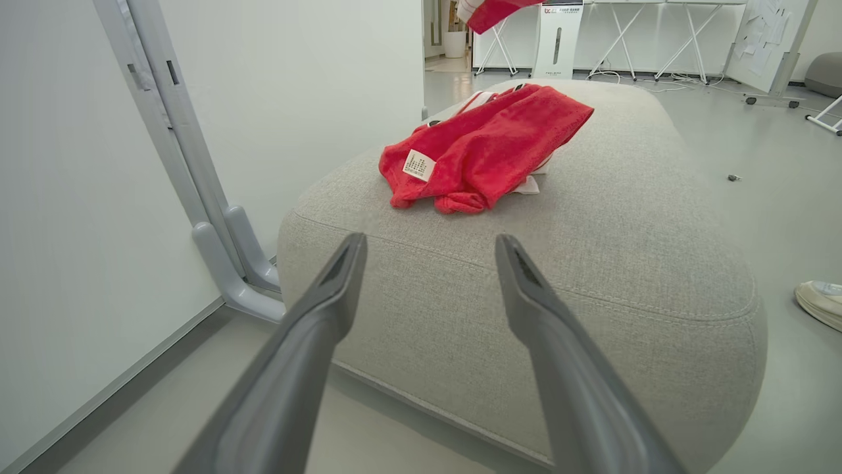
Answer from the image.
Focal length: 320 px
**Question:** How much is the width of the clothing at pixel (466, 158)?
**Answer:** 9.7cm

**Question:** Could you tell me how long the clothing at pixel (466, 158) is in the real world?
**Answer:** 21.6cm

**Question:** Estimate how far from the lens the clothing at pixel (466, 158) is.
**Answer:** 33.5cm

